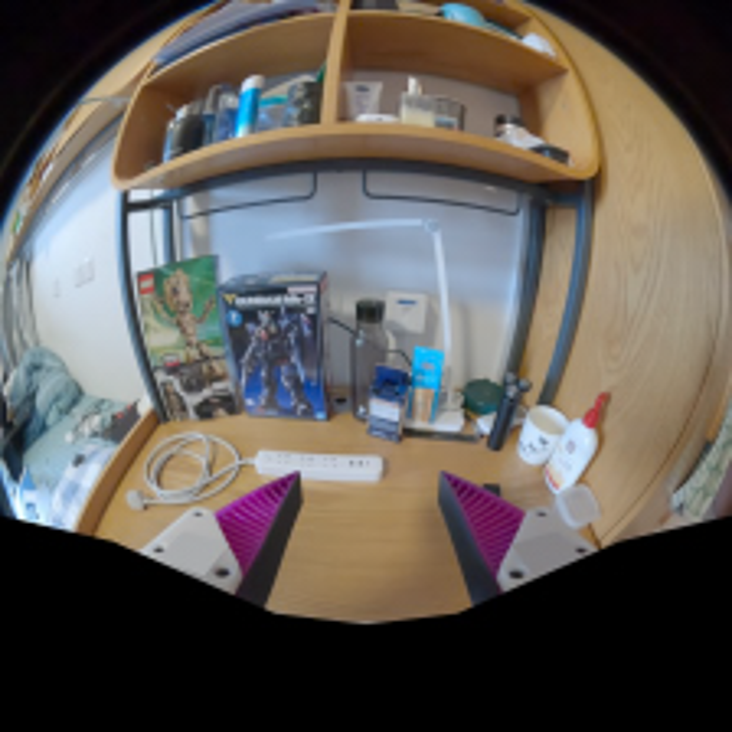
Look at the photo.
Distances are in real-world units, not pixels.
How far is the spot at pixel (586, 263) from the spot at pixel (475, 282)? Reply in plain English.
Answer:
That's roughly 29.3 cm.
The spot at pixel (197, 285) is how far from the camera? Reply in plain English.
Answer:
48.0 cm from the camera.
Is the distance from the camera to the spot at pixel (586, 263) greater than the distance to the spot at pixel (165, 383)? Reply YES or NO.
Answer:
NO.
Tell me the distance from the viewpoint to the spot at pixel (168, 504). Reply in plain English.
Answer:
Estimated at 36.7 cm.
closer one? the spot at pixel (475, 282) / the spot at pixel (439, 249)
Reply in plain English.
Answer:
The spot at pixel (439, 249) is closer to the camera.
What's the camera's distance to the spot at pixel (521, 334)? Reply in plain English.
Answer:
63.9 cm or so.
